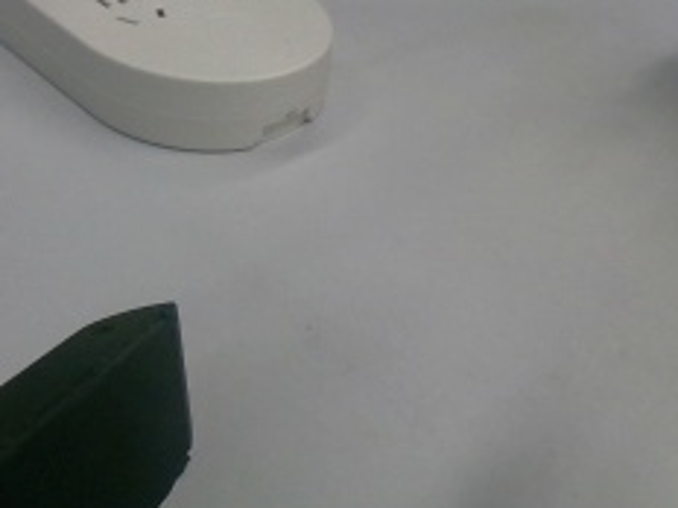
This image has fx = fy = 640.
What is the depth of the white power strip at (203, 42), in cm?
23.9
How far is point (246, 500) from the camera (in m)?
0.153
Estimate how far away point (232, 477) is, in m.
0.155
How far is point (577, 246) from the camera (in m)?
0.248
